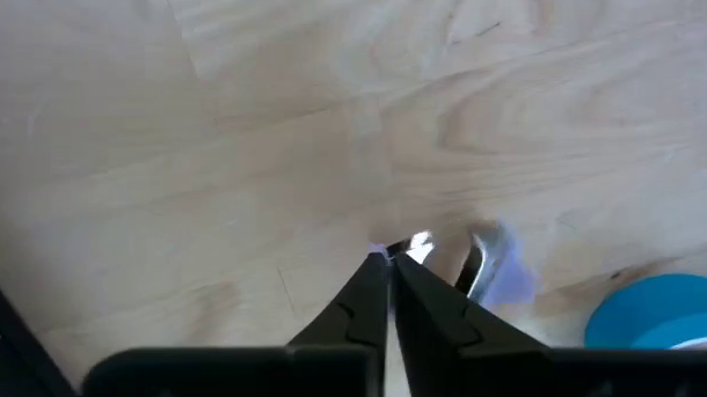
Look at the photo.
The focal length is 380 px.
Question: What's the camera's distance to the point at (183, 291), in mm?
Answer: 131mm or so.

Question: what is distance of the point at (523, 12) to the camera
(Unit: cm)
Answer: 11.4cm, roughly.

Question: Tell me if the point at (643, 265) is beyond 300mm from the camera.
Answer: No

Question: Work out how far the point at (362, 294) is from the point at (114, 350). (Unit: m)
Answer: Just about 0.113m.

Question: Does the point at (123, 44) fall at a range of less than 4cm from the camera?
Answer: No

